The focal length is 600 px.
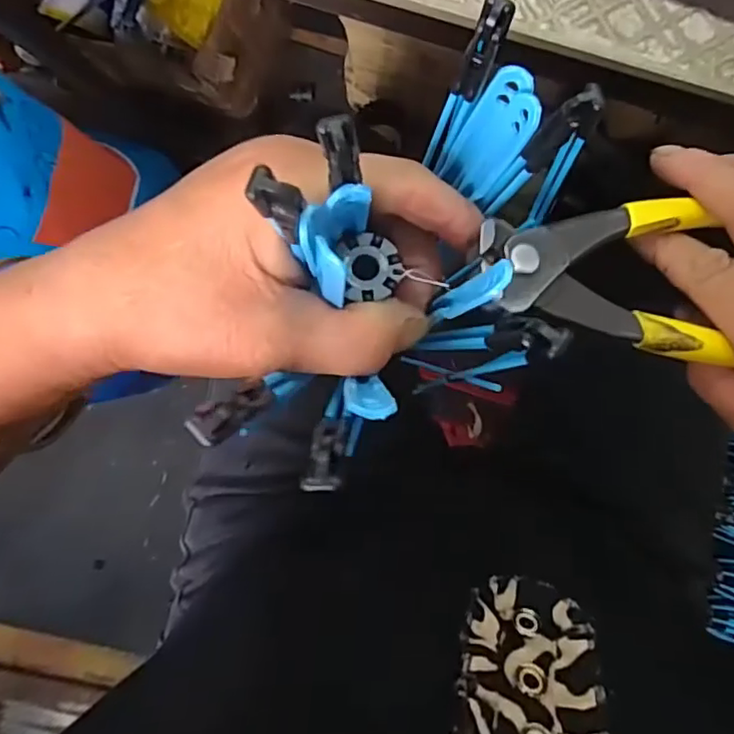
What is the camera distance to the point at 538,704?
20.5cm

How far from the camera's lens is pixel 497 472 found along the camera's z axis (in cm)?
44.0

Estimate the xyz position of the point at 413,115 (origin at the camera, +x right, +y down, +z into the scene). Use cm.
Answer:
(7.2, -38.0, 85.5)

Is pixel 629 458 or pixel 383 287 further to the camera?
pixel 629 458

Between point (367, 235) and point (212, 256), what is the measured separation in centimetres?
4.5

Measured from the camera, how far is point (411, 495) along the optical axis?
0.44 meters

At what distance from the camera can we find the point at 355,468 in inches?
17.25

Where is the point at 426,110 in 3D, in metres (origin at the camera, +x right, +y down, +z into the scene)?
(0.092, -0.387, 0.850)

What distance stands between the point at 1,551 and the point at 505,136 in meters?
1.23

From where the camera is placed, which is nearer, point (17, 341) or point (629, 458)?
point (17, 341)

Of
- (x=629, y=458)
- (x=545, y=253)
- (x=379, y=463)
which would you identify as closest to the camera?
(x=545, y=253)

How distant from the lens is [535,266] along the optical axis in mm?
176

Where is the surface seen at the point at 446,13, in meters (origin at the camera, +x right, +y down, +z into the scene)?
(0.037, -0.165, 0.254)

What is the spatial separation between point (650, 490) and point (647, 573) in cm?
4.9

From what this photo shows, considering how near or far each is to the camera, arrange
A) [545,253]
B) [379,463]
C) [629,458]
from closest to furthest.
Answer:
[545,253] < [629,458] < [379,463]

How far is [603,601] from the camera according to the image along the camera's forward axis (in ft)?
1.28

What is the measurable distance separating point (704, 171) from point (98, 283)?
198mm

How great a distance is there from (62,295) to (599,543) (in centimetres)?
34.7

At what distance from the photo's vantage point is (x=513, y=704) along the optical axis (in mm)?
203

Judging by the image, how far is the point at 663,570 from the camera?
0.37 metres

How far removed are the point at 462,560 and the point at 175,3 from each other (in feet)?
2.62

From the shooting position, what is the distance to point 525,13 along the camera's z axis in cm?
25.1
